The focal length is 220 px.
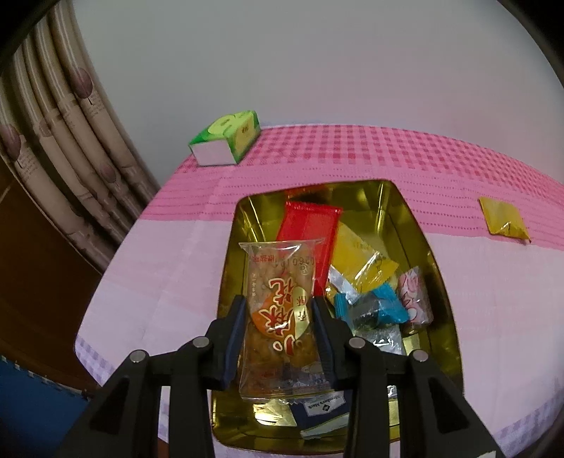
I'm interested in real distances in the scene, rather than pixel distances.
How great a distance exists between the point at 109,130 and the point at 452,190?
936 mm

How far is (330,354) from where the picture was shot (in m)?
0.074

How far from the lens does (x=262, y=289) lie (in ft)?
0.371

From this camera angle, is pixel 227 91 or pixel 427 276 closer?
pixel 427 276

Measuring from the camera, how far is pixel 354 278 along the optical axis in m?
0.180

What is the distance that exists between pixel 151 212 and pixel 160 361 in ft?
1.142

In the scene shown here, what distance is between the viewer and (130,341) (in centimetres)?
20.0

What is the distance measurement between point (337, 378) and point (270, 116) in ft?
1.690

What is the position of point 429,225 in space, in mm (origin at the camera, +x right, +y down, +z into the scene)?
(186, -20, 218)

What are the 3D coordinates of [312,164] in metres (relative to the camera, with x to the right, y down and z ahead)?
(0.056, -0.126, 0.333)

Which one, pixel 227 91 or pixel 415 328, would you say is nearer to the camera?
pixel 415 328

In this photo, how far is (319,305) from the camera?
0.104 metres

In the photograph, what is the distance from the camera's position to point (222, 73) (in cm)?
36.9

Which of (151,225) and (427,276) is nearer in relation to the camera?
(427,276)

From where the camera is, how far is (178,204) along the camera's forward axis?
0.341 meters

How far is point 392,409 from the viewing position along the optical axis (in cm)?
11.7

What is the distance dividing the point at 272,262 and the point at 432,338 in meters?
0.152

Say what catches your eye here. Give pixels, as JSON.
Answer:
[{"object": "clear snack packet", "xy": [279, 282]}, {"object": "yellow packet", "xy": [502, 220]}]
